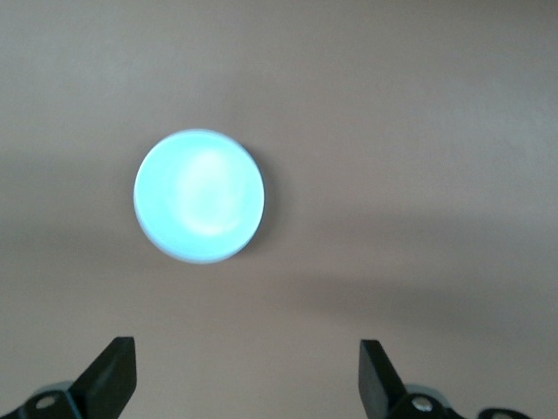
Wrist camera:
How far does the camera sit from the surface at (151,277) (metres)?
It's 0.409 m away.
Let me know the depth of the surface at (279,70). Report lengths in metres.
Estimated at 0.367 m.
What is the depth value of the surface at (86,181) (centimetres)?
Its depth is about 39.3 cm.
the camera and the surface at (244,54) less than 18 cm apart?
No
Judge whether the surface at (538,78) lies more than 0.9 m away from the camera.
No
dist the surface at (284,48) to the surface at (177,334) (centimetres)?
About 32.0 cm apart.
